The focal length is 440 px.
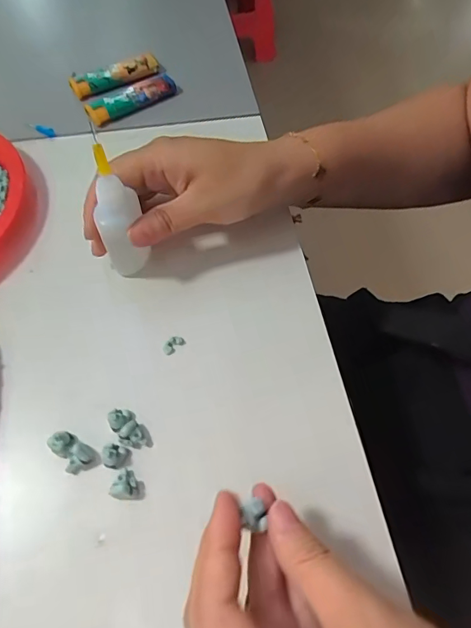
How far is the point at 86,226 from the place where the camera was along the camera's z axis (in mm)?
263

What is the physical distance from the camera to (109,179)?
23.3cm

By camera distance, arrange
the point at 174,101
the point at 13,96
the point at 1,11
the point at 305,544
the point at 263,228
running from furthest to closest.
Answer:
the point at 13,96 → the point at 1,11 → the point at 174,101 → the point at 263,228 → the point at 305,544

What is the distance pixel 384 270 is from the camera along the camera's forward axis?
0.54 m

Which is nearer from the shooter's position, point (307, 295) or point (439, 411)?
point (307, 295)

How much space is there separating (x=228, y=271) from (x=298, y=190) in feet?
0.22

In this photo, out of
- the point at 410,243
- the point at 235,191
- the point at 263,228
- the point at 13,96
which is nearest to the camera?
the point at 235,191

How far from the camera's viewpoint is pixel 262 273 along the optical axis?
0.29 meters

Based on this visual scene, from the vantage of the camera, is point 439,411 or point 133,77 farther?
point 133,77

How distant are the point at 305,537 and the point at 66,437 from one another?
132 mm

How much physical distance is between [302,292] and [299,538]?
14.9cm

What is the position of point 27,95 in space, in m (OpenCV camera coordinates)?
(-0.521, -0.548, 1.106)

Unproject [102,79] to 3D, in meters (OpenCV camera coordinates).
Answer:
(-0.116, -0.204, 0.383)

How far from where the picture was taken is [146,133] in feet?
1.21

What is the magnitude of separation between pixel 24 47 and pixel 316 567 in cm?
108.0

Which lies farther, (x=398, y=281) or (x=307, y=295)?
(x=398, y=281)

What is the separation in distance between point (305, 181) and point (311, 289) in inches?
2.66

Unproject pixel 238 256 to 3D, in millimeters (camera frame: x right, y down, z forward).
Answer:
(2, -39, 297)

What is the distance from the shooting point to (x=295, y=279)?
0.921ft

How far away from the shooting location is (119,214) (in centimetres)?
24.3

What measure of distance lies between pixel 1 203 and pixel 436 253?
0.46 m

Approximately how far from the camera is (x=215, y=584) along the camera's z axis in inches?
5.68

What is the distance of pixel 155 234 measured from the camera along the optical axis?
25.7 centimetres
